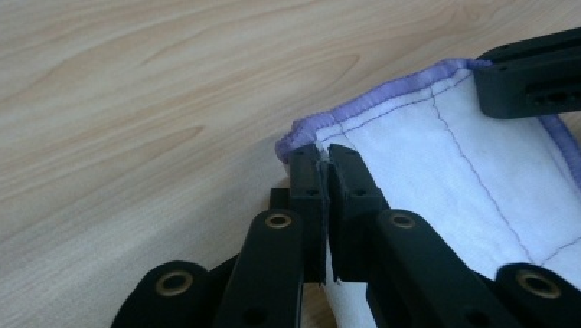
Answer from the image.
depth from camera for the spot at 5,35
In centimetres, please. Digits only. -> 14.9
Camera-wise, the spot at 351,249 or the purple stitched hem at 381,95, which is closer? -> spot at 351,249
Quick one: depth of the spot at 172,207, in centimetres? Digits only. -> 12.5
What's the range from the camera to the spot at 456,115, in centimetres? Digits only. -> 13.3
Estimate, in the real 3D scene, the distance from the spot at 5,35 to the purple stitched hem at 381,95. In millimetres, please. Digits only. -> 178
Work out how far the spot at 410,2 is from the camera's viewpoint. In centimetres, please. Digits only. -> 21.1
